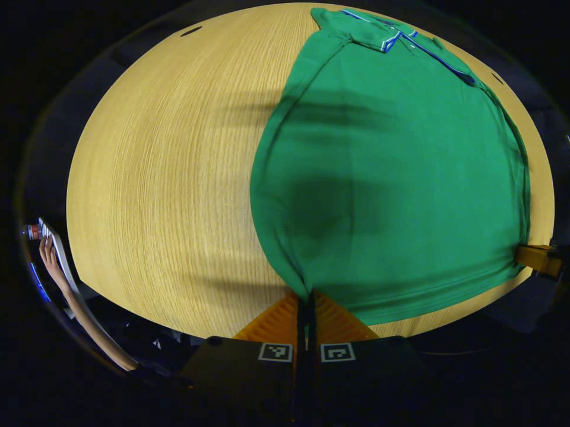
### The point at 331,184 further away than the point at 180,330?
no

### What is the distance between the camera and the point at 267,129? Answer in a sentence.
The point at 267,129 lies at roughly 147 millimetres from the camera.

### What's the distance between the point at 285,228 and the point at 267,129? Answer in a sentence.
In the real scene, the point at 285,228 and the point at 267,129 are separated by 97 millimetres, point to point.

